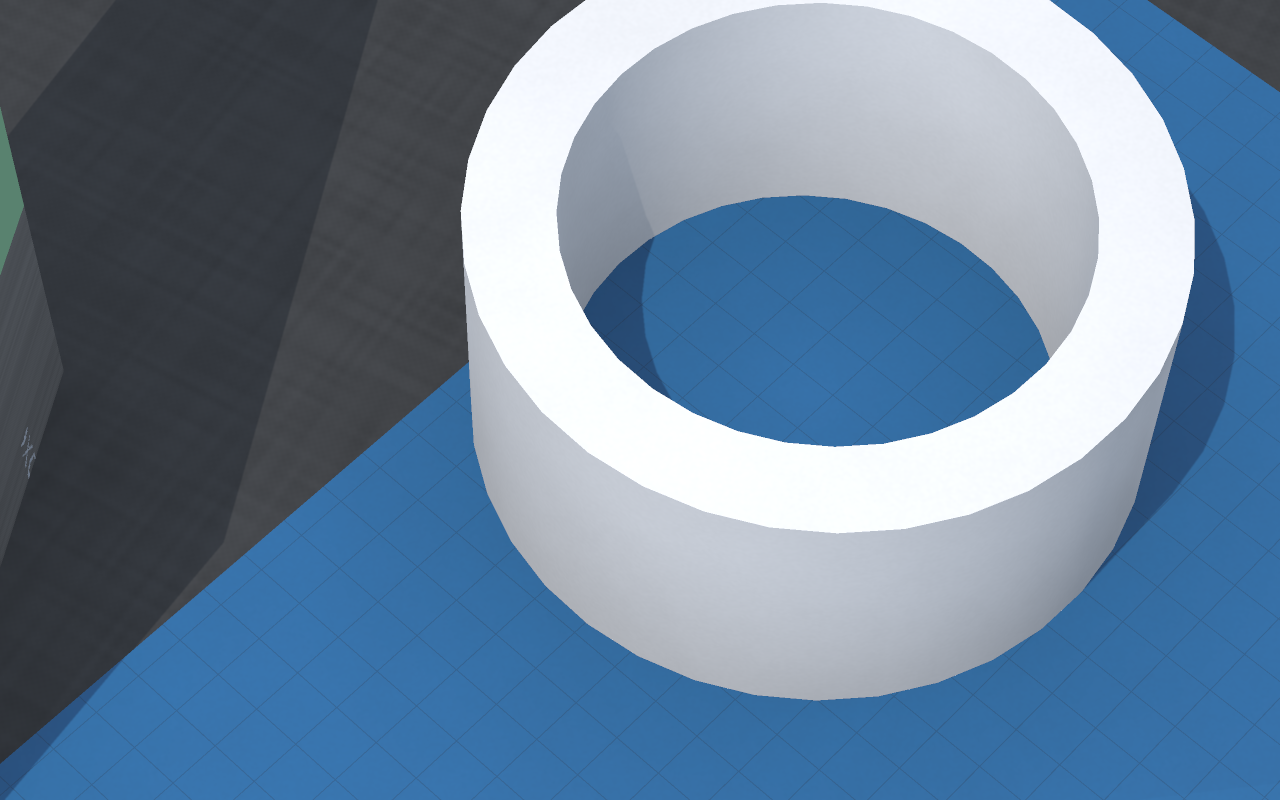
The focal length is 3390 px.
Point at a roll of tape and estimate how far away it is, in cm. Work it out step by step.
Position in the image: (805, 523)
Opposite edges: (468, 350), (1174, 350)
Size in the image = 1174 - 468 = 706 px
Real size: about 9.8 cm
Depth = focal length * real size / size in the image = 3390 * 9.8 / 706 = 47.1 cm
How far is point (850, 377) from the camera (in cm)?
51.7
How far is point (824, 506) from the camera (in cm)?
44.9
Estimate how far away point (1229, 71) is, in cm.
54.9
